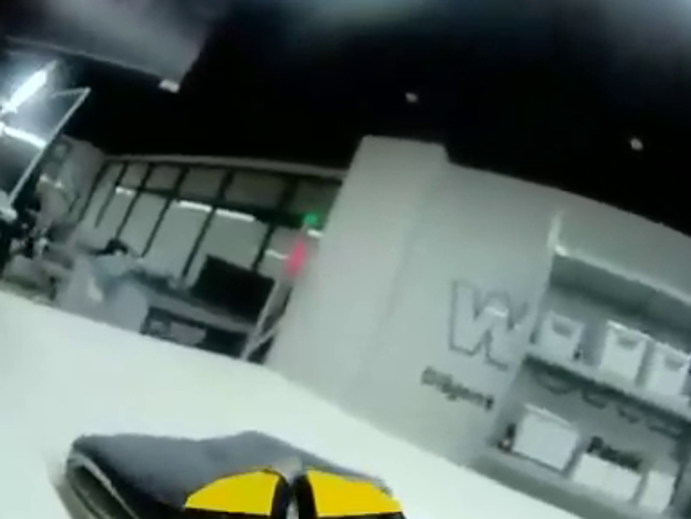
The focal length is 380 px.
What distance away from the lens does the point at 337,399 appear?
249.4 centimetres

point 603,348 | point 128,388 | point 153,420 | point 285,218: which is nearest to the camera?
point 153,420

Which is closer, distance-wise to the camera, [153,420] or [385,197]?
[153,420]

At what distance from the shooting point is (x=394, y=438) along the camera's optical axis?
0.81 meters

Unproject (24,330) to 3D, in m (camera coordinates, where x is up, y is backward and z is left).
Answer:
(-0.085, -0.363, 0.418)

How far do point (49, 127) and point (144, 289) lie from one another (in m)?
1.70

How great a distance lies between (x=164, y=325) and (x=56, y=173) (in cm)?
399.4

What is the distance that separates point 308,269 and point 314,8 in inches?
76.05

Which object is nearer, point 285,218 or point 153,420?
point 153,420

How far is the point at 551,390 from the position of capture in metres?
2.15

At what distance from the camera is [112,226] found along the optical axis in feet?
15.71

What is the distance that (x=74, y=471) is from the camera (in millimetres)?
158

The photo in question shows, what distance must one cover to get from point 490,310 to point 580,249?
0.84 m

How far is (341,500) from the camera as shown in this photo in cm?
8.2

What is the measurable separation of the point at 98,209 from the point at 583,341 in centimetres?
593.3

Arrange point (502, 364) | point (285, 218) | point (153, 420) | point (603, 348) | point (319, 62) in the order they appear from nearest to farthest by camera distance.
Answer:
point (153, 420), point (603, 348), point (502, 364), point (319, 62), point (285, 218)

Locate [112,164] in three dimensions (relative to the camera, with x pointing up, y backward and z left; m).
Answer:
(1.573, -4.993, 3.530)

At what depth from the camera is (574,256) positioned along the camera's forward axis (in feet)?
6.03

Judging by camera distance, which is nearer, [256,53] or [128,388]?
[128,388]

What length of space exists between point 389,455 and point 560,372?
2.07 meters

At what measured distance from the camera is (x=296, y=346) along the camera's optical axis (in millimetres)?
2730

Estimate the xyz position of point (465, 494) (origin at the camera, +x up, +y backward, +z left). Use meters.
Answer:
(-0.398, -0.553, -0.227)

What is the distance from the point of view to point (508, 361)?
91.97 inches
